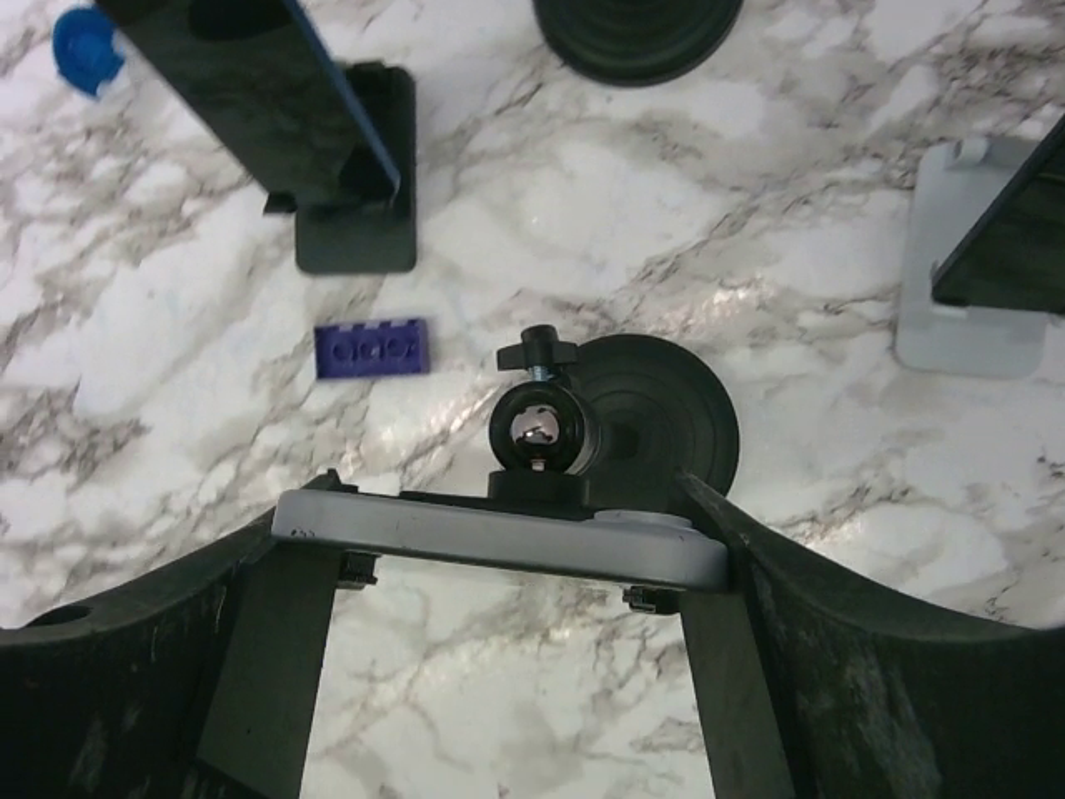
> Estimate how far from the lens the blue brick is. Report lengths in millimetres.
Approx. 367 mm
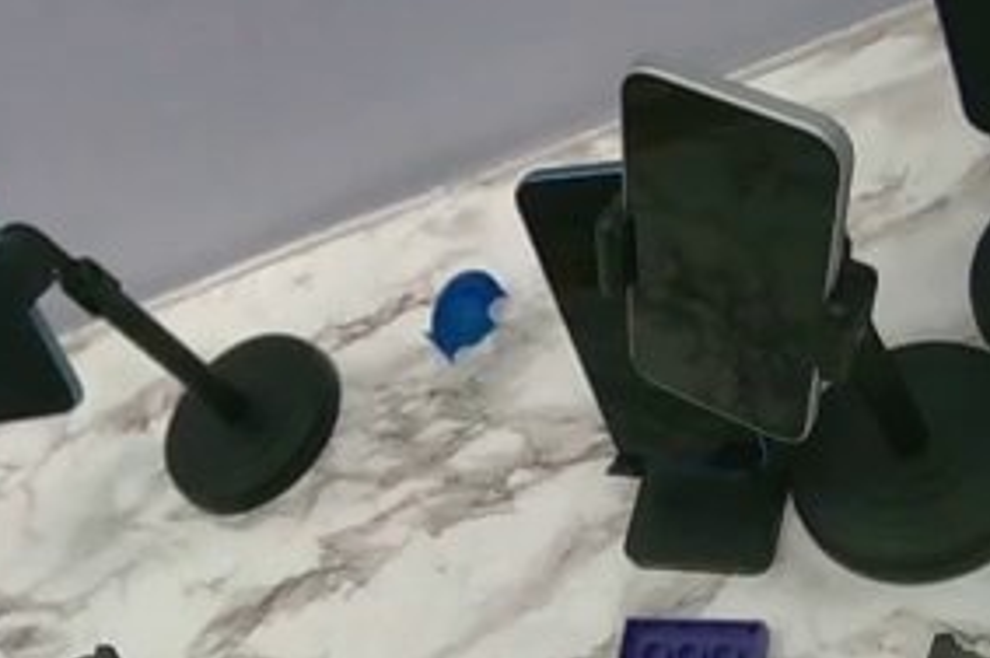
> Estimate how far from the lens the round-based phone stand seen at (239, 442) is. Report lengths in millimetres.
Approx. 764 mm
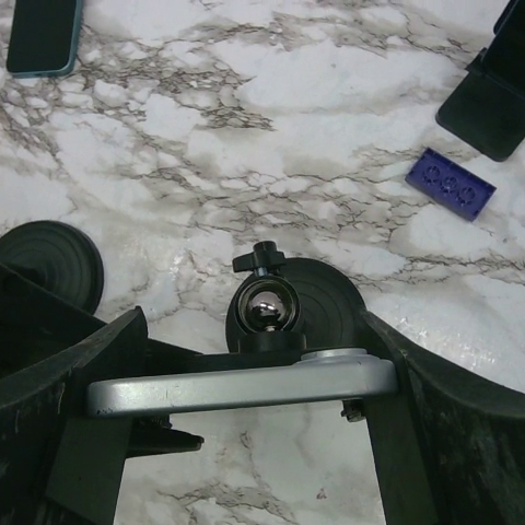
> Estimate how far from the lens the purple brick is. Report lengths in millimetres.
Approx. 342 mm
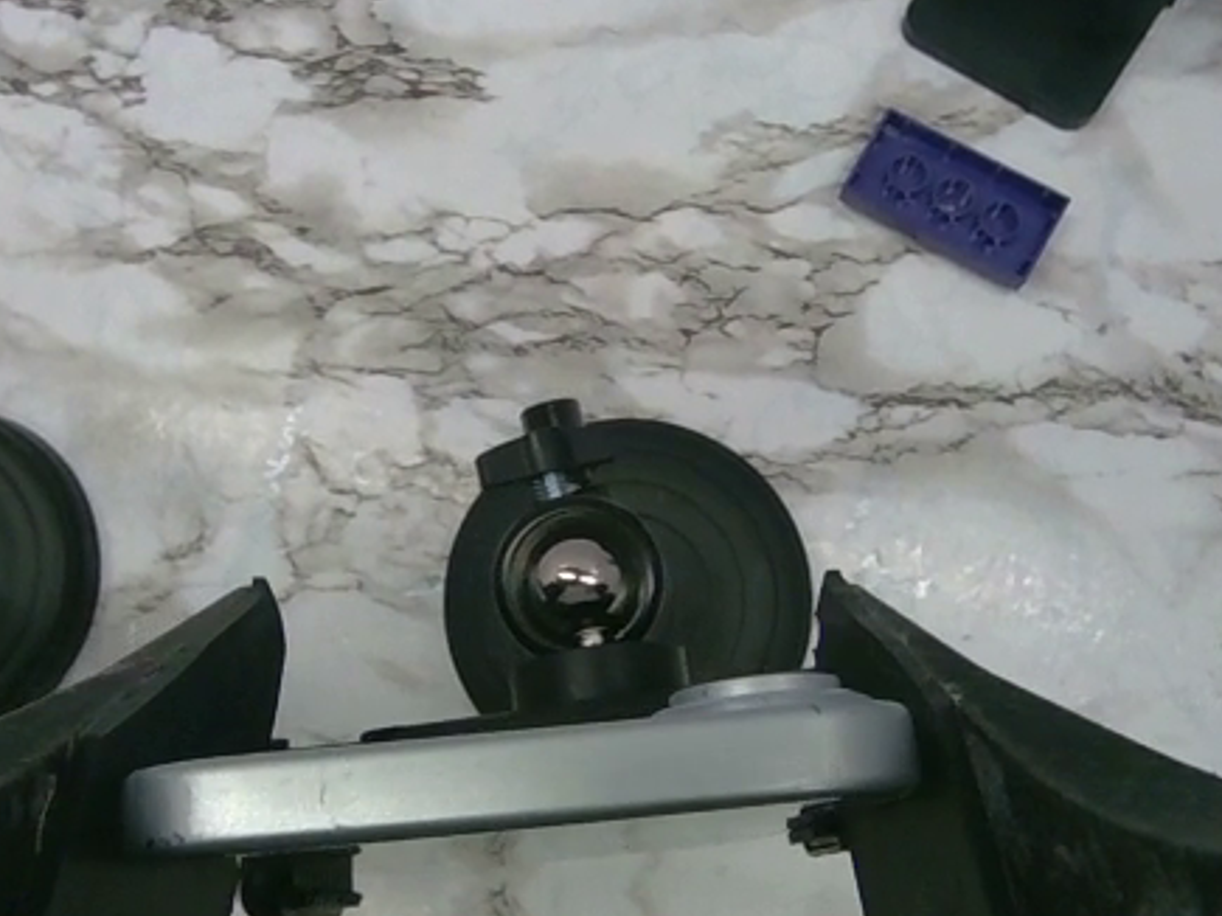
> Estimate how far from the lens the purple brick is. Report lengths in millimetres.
Approx. 348 mm
